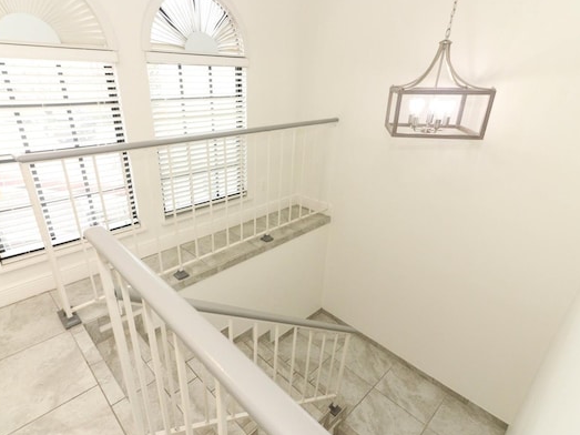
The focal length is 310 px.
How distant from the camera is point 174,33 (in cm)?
234

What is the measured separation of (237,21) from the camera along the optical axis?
262 centimetres

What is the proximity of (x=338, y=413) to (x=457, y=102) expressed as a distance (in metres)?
2.36

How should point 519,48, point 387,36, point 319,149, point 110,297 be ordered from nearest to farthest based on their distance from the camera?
point 110,297 < point 519,48 < point 387,36 < point 319,149

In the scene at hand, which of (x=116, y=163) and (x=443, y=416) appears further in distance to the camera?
(x=443, y=416)

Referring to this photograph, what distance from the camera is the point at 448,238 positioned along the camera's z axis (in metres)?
2.74

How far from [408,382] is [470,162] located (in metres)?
2.15

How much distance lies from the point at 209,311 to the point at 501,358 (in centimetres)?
272

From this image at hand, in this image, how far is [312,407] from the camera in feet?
7.29

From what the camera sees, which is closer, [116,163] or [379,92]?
[116,163]

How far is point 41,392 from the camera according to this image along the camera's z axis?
4.67ft

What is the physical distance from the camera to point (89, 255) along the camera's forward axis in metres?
2.28

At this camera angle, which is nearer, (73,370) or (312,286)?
(73,370)

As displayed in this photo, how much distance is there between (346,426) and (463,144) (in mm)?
2480

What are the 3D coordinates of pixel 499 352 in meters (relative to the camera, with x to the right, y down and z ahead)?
(1.73, 1.12, 2.69)

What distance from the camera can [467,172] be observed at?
8.22ft

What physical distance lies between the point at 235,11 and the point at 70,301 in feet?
8.32

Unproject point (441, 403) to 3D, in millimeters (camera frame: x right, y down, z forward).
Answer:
(1397, 1724, 2951)

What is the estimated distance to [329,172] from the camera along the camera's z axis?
11.0 feet

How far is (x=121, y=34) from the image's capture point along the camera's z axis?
6.73 ft

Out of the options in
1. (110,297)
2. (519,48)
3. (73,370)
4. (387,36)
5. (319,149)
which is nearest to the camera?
(110,297)

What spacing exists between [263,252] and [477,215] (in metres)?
1.78

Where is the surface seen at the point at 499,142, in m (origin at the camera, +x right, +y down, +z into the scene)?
(1.48, -0.53, 2.32)
